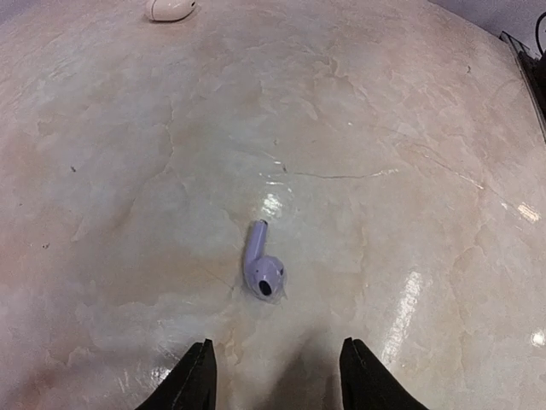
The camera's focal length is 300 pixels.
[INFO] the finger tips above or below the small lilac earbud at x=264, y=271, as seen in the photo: below
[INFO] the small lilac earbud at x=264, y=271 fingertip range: 3.1 centimetres
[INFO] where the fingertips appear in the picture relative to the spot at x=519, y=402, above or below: above
